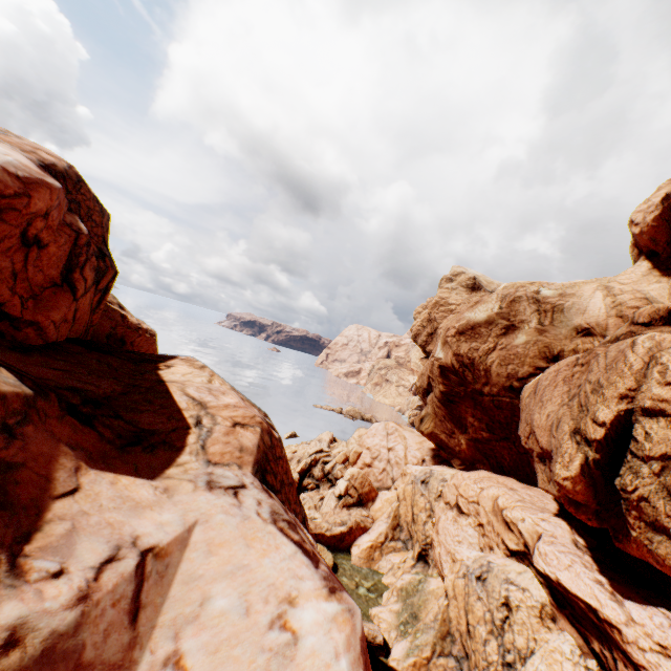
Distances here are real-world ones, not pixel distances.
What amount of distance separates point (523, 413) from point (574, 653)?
10.8 metres

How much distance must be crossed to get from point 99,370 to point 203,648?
958 cm

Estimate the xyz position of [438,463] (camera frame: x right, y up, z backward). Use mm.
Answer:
(10369, -12896, -33688)

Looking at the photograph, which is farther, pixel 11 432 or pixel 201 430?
pixel 201 430

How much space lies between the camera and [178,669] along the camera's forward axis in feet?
19.7

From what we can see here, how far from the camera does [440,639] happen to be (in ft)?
63.2

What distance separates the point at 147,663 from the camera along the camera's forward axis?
5.90m

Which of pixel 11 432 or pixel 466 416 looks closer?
pixel 11 432

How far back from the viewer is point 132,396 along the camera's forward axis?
11641 millimetres

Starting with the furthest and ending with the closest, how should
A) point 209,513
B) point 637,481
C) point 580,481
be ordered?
point 580,481 > point 637,481 > point 209,513

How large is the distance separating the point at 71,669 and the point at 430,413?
28.7 meters

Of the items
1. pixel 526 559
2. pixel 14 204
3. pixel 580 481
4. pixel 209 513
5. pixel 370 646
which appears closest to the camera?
pixel 209 513

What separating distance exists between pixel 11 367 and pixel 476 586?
22840 millimetres

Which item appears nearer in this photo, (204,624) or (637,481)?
(204,624)

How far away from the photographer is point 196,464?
10180 mm

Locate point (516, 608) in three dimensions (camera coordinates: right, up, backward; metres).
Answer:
(9.00, -13.60, -16.70)

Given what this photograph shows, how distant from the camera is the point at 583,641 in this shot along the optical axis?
1480 cm

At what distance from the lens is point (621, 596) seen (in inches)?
517

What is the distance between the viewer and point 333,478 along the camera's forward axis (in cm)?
3953

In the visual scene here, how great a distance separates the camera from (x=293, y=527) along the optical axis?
31.8 feet

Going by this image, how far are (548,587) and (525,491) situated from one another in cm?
629

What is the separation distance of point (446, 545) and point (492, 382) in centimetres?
1143

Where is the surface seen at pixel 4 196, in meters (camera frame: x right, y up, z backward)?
(-8.97, 3.77, -9.09)
